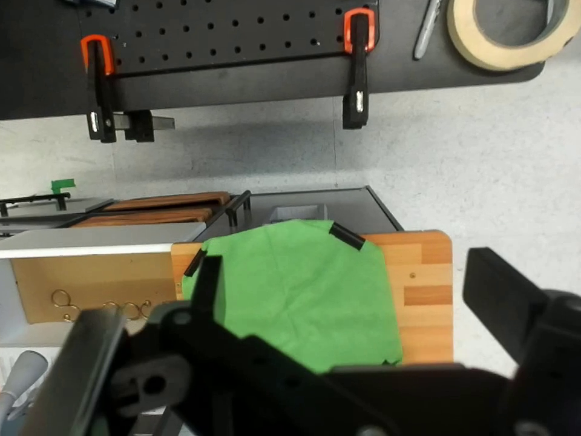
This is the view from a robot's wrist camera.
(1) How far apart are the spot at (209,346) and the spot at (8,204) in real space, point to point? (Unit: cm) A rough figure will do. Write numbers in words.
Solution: One hundred twenty-seven centimetres
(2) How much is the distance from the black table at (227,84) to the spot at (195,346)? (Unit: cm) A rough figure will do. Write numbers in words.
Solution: Forty-three centimetres
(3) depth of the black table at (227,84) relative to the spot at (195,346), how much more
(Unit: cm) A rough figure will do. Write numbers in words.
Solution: Thirty-nine centimetres
